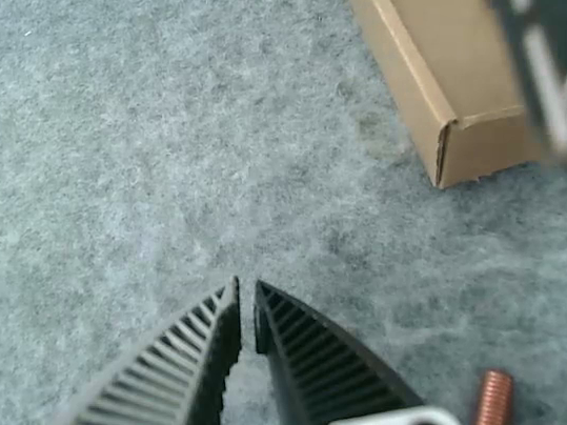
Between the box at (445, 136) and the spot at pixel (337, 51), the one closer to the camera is the box at (445, 136).
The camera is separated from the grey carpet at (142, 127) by 201 mm.
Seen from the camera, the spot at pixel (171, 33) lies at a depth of 218 mm.
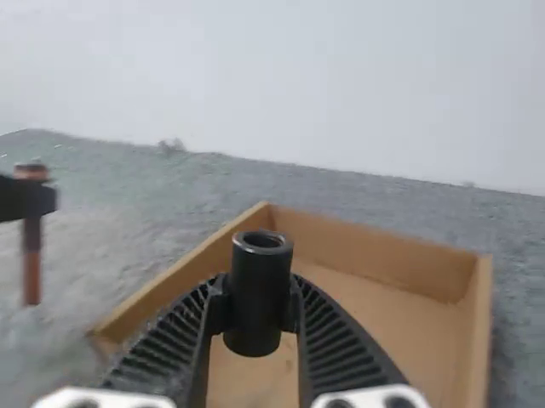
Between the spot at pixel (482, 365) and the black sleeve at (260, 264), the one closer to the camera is the black sleeve at (260, 264).
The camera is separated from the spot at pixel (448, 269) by 229 mm.
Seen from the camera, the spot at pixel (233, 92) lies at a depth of 441 mm.
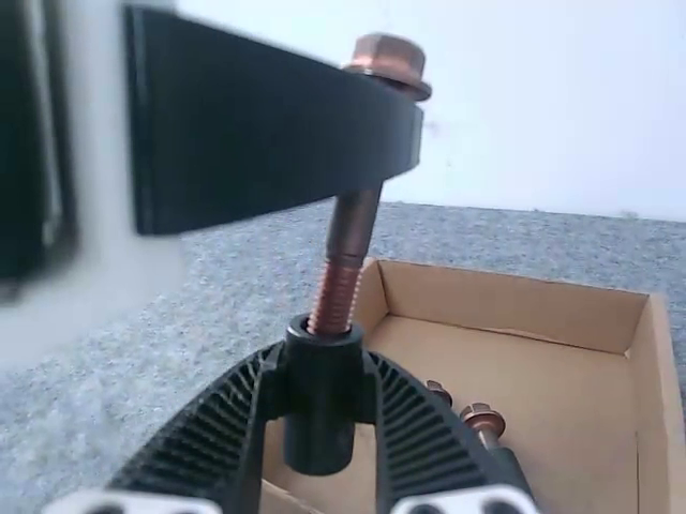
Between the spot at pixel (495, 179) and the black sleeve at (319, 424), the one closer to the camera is the black sleeve at (319, 424).
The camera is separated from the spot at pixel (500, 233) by 372 mm.
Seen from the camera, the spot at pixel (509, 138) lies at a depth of 382 mm.
